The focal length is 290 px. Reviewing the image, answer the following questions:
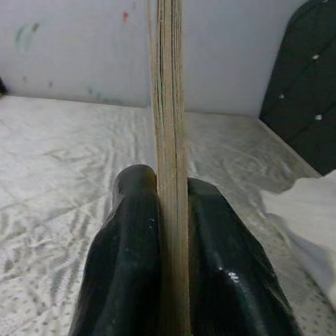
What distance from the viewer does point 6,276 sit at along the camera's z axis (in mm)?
493

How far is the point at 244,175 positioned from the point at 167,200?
896mm

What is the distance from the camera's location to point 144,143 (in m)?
1.023

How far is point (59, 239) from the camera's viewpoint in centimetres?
58.4

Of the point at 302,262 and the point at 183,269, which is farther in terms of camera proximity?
the point at 302,262

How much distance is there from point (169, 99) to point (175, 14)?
0.029 meters

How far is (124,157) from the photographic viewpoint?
0.923 meters

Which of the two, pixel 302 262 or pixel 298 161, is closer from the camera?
pixel 302 262

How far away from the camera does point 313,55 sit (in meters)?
1.073

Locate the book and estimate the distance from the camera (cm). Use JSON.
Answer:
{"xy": [167, 140], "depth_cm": 7.8}

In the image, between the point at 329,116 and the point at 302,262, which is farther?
the point at 329,116

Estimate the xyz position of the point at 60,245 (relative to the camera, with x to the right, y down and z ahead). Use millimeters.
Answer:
(-222, 160, 572)

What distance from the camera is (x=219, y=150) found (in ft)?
3.506

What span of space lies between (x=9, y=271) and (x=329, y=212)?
0.650 metres

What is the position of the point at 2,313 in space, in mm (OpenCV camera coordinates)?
(-265, 234, 436)

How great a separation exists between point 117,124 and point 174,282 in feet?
3.648

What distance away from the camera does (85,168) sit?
0.831 meters

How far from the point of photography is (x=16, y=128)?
98.8cm
